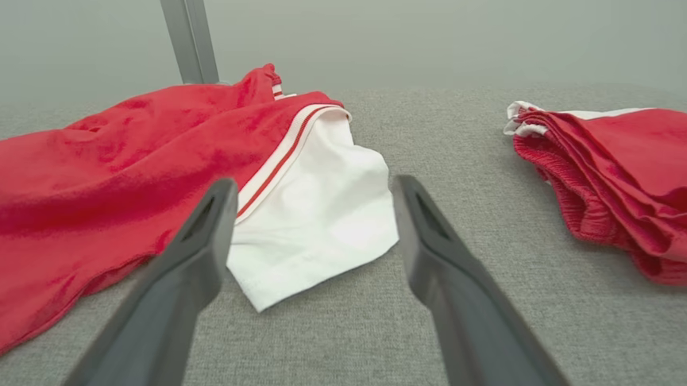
Camera distance of point (54, 23)? Measure in inches. Round it. Don't use digits. -> Twenty-four inches
Is point (658, 256) further away from the camera than point (476, 302)? Write 1 for yes and 0 for no. -> 1
How far away does point (583, 376) sit from the point where this was shot? Measure in inches. Round it. Don't use digits. -> Seven inches
Is the distance from the camera to point (475, 313) smaller than the distance from the camera to point (233, 9)? Write 1 for yes and 0 for no. -> 1
the depth at point (468, 121)? Measure in inches. Round it. Don't use digits. -> Fourteen inches
Please estimate how far point (54, 23) lies from point (658, 256). Measure in inches. Round it. Don't use digits. -> Thirty-three inches
